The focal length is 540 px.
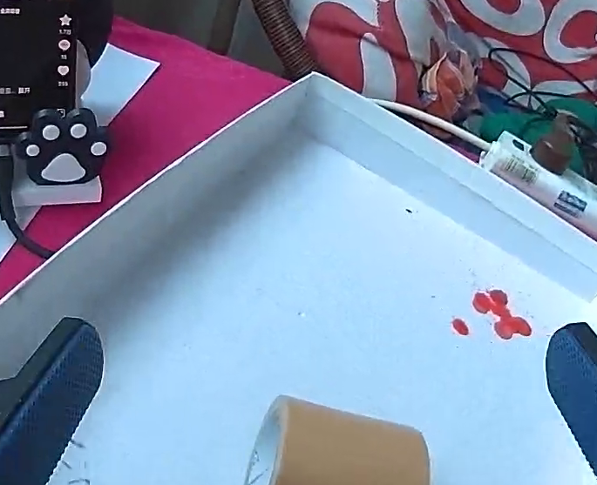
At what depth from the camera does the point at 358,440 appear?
155 millimetres

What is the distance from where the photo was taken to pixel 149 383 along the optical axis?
196 millimetres

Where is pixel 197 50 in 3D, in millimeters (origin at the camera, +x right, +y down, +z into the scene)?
(-79, -147, 389)

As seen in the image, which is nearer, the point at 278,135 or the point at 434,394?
the point at 434,394

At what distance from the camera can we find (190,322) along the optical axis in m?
0.222

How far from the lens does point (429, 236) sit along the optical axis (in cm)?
31.9

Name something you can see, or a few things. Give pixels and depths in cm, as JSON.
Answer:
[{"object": "white tray", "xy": [422, 152], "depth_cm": 32.9}, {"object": "brown tape roll", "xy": [335, 478], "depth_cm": 14.6}]

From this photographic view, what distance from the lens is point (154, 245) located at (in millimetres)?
237

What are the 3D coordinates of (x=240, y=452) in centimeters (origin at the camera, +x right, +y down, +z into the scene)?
(-2.2, 7.9, 18.9)

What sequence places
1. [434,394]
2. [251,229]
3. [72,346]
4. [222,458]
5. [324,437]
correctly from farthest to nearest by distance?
1. [251,229]
2. [434,394]
3. [222,458]
4. [324,437]
5. [72,346]

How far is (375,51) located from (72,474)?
37.0 cm

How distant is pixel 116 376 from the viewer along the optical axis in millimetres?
193

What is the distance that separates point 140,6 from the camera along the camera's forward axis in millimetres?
726

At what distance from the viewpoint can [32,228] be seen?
0.752 feet

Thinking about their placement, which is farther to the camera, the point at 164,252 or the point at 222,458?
the point at 164,252

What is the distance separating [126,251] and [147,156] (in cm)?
9.2

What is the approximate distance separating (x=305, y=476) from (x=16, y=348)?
10.7cm

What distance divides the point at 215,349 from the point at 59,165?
0.357 ft
